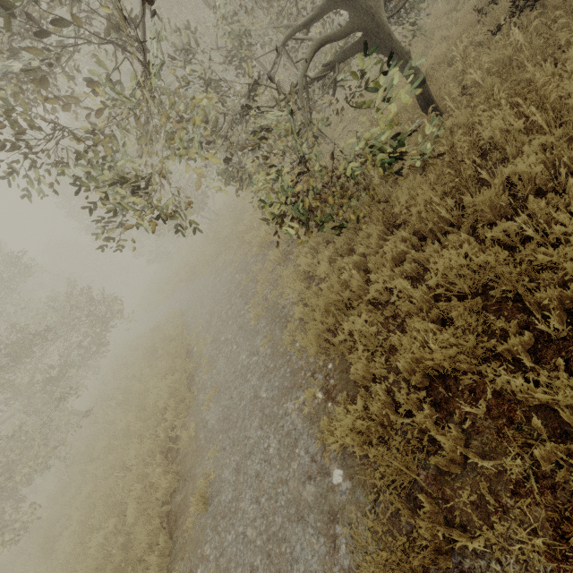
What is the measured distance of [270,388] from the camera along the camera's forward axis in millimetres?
5121

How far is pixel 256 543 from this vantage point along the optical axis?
3559mm

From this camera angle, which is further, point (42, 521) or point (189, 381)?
point (42, 521)

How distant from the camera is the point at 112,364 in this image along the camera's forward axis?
16.7 meters

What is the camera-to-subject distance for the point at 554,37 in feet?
13.5

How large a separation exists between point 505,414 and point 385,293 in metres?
2.01

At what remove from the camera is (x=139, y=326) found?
2198cm

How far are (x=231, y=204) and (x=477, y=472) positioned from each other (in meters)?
16.5

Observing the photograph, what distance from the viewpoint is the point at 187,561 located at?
427 cm

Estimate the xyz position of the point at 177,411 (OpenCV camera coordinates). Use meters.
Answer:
(-2.79, 3.20, 7.34)

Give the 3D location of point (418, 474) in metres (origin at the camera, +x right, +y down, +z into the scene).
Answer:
(1.23, 1.76, 2.67)

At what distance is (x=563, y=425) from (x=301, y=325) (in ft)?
12.5

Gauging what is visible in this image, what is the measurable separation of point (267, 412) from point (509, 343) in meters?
3.63

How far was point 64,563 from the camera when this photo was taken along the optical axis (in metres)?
6.79

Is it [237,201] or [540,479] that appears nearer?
[540,479]

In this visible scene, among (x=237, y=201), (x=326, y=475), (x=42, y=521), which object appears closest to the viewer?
(x=326, y=475)

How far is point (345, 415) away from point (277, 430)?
1686 millimetres

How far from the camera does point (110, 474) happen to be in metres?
8.02

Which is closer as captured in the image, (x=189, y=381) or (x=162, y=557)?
(x=162, y=557)

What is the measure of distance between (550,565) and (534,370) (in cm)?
131

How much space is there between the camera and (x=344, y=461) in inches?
130

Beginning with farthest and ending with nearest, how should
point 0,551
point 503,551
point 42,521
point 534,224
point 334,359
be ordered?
point 42,521 > point 0,551 > point 334,359 > point 534,224 > point 503,551
